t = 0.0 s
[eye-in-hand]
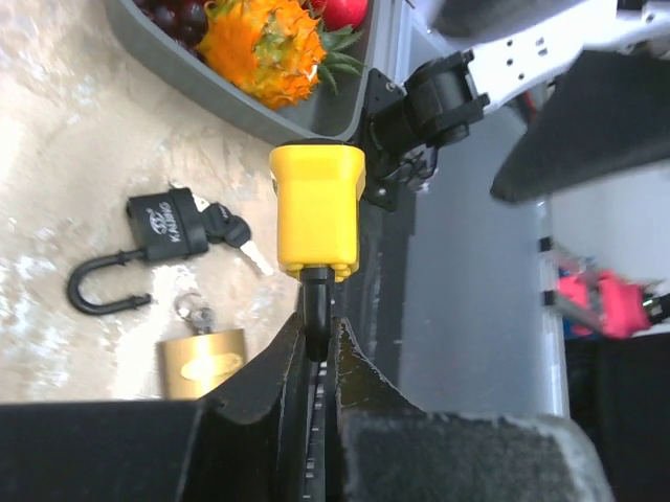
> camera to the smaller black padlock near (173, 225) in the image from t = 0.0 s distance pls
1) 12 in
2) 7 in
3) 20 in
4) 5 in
1
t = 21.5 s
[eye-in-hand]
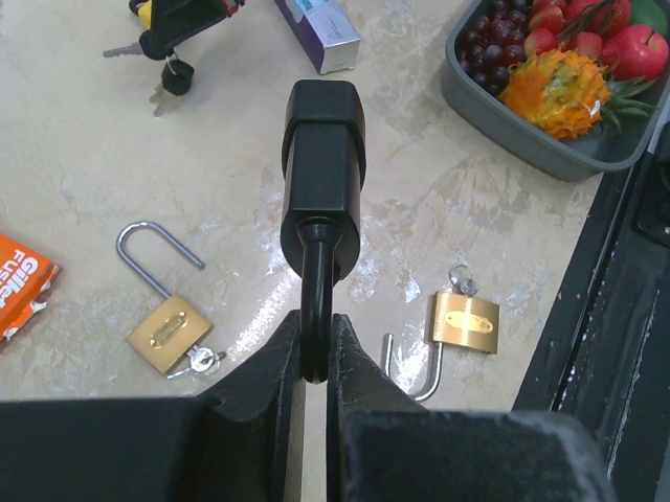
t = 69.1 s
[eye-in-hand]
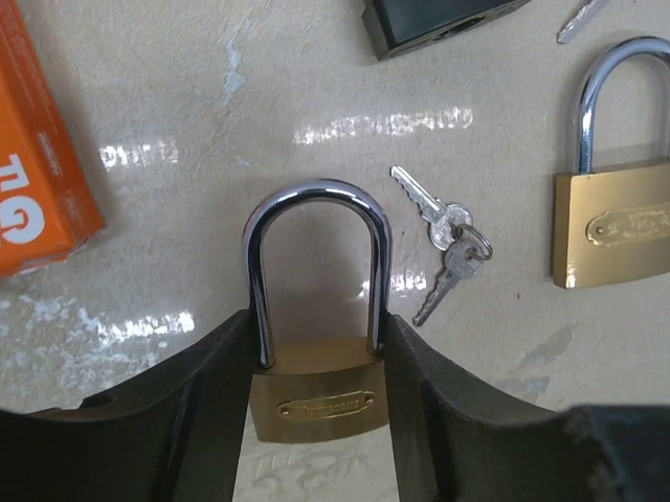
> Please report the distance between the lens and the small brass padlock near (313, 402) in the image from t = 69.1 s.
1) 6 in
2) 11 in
1
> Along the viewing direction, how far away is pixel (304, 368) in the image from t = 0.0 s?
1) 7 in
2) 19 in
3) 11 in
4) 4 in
4
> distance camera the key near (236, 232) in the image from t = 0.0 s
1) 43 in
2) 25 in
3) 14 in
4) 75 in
3
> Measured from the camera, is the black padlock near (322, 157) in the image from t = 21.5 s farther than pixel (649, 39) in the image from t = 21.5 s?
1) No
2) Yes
1
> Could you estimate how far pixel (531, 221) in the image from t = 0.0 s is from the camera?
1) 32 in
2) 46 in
1
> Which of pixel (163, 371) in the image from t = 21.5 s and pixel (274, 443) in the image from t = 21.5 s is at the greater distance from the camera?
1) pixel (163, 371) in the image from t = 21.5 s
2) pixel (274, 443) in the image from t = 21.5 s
1
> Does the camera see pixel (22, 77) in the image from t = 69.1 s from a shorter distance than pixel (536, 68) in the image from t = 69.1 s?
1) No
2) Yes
2
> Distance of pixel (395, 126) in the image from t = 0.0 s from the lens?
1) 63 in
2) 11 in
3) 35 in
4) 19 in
4
